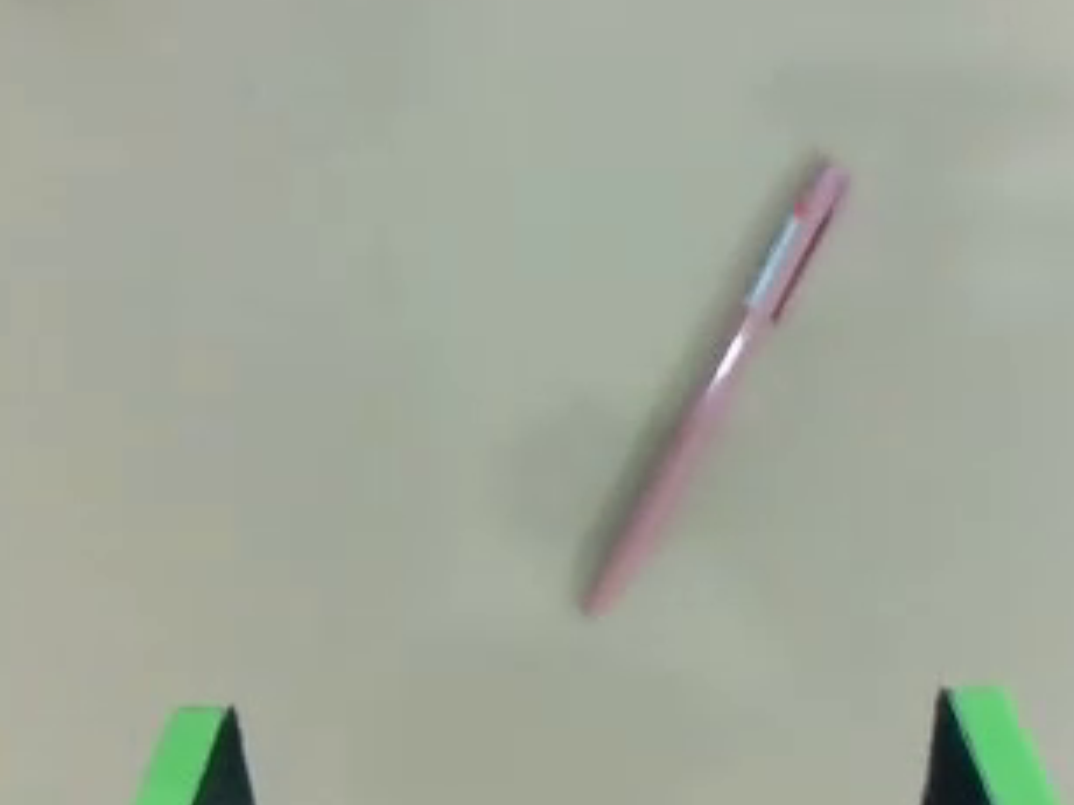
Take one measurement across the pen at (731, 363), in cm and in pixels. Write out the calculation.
Physical size ≈ 13.7 cm
Edges: (597, 614), (835, 170)
Size in the image = √((835 - 597)² + (614 - 170)²) = 504 px
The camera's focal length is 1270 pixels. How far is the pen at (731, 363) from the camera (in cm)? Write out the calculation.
Distance = focal length · physical size / size in the image = 1270 · 13.7 / 504 = 34.5 cm
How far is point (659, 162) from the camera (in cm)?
33.0
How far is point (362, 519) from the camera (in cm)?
34.6
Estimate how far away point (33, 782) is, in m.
0.362
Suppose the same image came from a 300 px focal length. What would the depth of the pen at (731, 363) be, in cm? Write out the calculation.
Distance = focal length · physical size / size in the image = 300 · 13.7 / 504 = 8.2 cm
